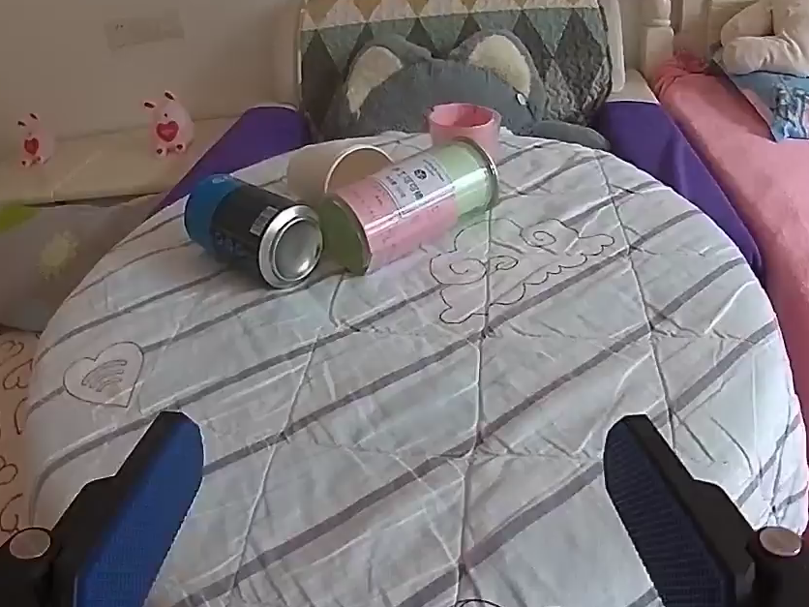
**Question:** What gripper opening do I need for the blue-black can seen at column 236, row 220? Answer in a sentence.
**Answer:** I'd say 5.9 centimeters.

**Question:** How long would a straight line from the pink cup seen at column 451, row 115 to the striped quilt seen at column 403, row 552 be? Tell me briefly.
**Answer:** Best guess: 40.8 centimeters.

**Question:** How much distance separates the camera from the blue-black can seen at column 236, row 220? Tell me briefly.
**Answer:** Depth: 43.6 centimeters.

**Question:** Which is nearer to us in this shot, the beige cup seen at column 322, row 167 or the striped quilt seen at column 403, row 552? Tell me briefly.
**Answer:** the striped quilt

